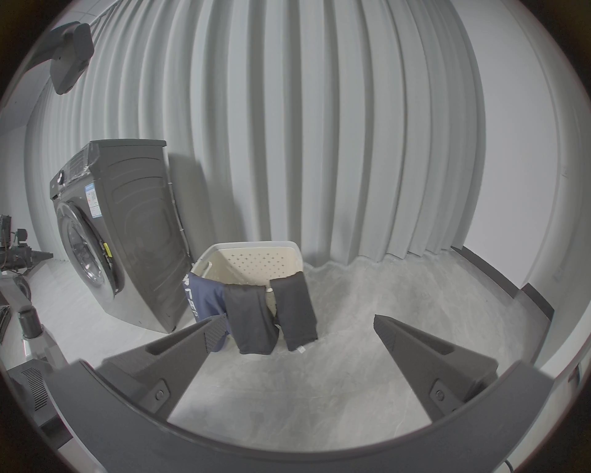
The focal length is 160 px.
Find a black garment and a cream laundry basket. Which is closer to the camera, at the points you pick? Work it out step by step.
Black garment: at (296, 316), depth ≈ 47.1 cm
Cream laundry basket: at (253, 263), depth ≈ 70.8 cm
Compare the depths: 47.1 < 70.8
Closer to the camera: black garment
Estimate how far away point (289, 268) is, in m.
0.718
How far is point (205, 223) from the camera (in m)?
0.941
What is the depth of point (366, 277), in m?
0.972
